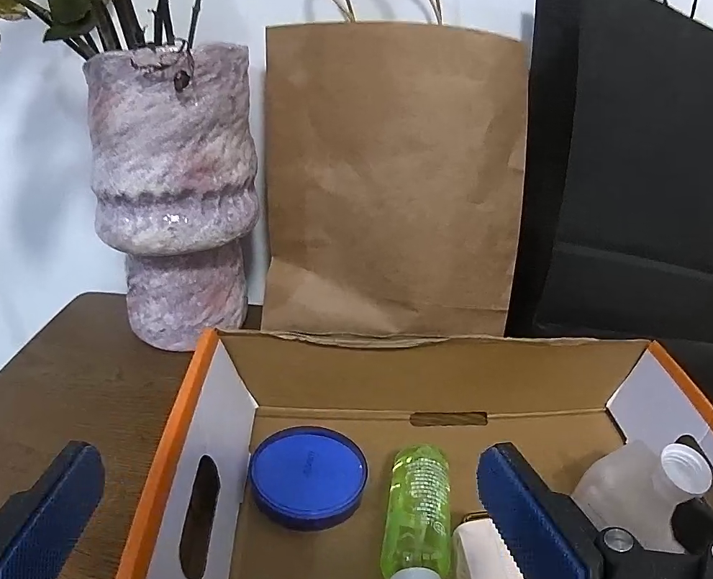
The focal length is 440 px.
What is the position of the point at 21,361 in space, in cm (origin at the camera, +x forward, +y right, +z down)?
(29.7, -28.5, 5.9)

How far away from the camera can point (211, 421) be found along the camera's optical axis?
0.690 feet

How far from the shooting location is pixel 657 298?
0.297 m

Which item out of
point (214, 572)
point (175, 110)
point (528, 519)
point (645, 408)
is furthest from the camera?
point (645, 408)

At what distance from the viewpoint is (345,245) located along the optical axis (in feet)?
1.125

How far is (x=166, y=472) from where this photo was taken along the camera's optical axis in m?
0.156

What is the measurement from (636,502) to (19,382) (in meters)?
0.438

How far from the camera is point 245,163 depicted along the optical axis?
303 mm

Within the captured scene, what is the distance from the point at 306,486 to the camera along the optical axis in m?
0.218

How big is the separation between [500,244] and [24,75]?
491 mm

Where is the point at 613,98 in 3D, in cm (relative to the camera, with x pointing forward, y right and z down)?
(24.4, 17.8, -12.9)

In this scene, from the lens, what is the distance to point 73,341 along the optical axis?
0.334m

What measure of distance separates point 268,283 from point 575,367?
254 millimetres

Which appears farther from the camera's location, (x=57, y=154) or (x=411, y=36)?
(x=57, y=154)

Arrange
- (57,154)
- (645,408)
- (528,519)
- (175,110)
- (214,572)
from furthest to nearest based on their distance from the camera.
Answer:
(57,154), (645,408), (175,110), (214,572), (528,519)

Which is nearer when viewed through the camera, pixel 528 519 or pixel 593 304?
pixel 528 519

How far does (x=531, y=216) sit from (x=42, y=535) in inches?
13.28

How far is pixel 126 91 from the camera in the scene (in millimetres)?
232

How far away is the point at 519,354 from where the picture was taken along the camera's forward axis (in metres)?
0.279

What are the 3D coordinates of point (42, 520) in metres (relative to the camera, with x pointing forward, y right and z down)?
(0.061, -0.059, 0.045)

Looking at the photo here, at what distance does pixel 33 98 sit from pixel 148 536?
17.63 inches

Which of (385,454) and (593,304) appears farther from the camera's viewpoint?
(593,304)

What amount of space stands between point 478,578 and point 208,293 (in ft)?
0.886
